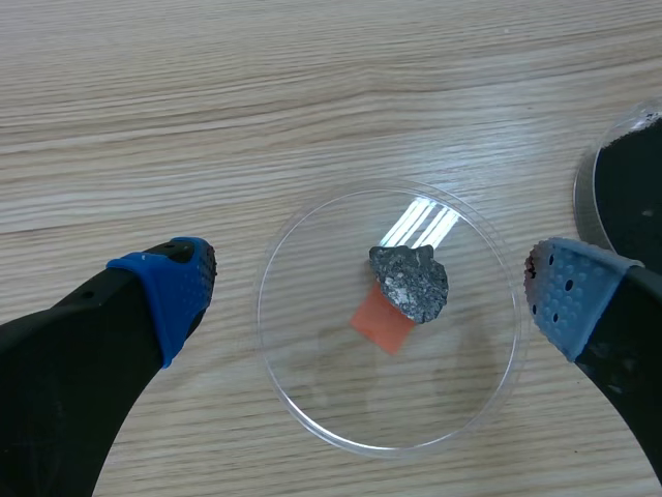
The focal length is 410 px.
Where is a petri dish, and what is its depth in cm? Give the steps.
Location: (368, 401)
Opposite edges: (377, 181), (402, 456)
Size in pixels = sqrt((402 - 377)^2 + (456 - 181)^2) = 276 px
Physical size: about 9.8 cm
Depth = focal length * physical size / size in pixels = 410 * 9.8 / 276 = 14.6 cm
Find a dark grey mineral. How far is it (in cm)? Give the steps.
Location: (412, 280)
Opposite edges: (399, 246), (429, 320)
Size in pixels = sqrt((429 - 399)^2 + (320 - 246)^2) = 80 px
Physical size: about 2.7 cm
Depth = focal length * physical size / size in pixels = 410 * 2.7 / 80 = 13.8 cm
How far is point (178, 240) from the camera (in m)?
0.11
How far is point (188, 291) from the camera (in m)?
0.10
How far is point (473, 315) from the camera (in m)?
0.14
